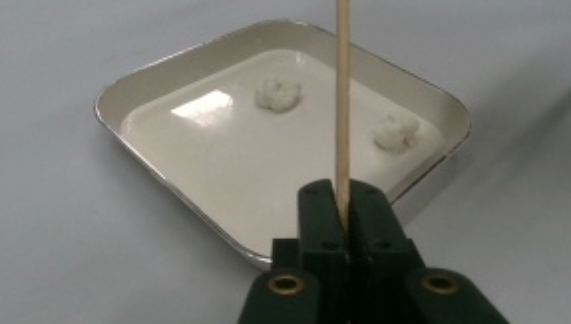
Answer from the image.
The distance from the surface at (353, 253) to the surface at (134, 205) is 13 cm.
The surface at (261, 60) sits 28 cm from the camera.
In camera coordinates, the surface at (353, 253) has a depth of 8 cm.
From the viewpoint of this photo, the surface at (188, 183) is 20 cm away.
From the camera's viewpoint, the closer of the surface at (345, 183) and the surface at (42, 64) is the surface at (345, 183).
The distance from the camera to the surface at (195, 255) is 17 cm.
Measured from the camera, the surface at (134, 205) is 19 cm away.
The estimated distance from the surface at (42, 64) to the surface at (195, 255) is 18 cm.
